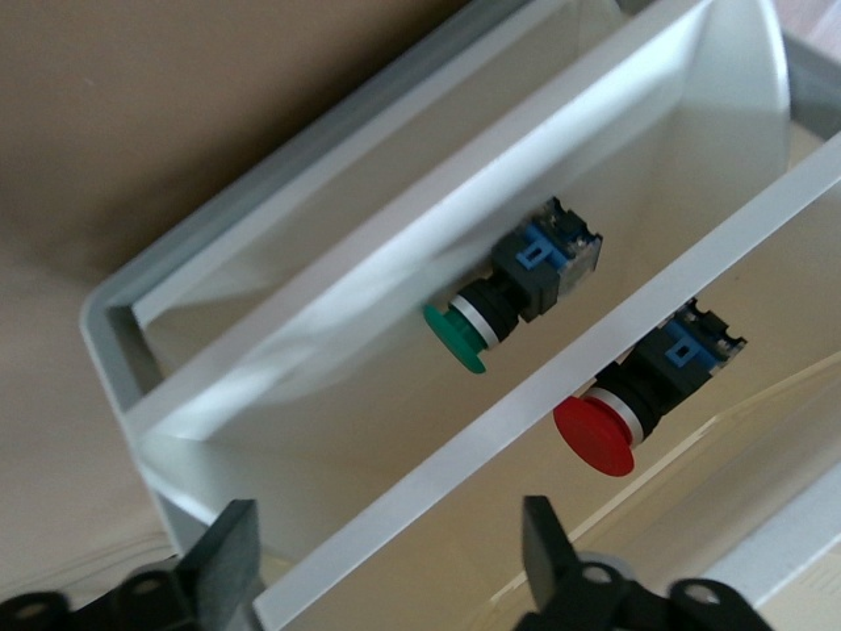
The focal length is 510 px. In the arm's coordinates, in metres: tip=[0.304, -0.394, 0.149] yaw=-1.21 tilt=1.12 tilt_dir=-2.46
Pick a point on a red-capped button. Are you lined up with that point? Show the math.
Red-capped button: at (591, 427)
Spot straight below the gripper: (236, 260)
Offset right in the picture ≈ 0.080 m
Offset up in the picture ≈ -0.018 m
Picture right, in the arm's axes = (cos(yaw), sin(yaw)) = (cos(-1.21), sin(-1.21)) = (0.353, -0.936)
Picture up, in the arm's axes = (-sin(yaw), cos(yaw)) = (0.936, 0.353)
Move = offset right · picture right + offset up · picture up = 0.080 · (0.353, -0.936) + (-0.018) · (0.936, 0.353) = (0.011, -0.081) m
New position = tip + move = (0.304, -0.394) + (0.011, -0.081) = (0.315, -0.475) m
Distance to move = √(0.011² + (-0.081)²) = 0.082 m
Lined up (within 0.02 m)? 0.082 ≥ 0.02, so no
